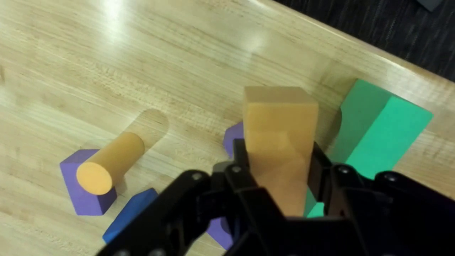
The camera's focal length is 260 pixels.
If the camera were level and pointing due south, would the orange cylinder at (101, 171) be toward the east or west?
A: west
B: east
B
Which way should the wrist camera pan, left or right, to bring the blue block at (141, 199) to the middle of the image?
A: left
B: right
A
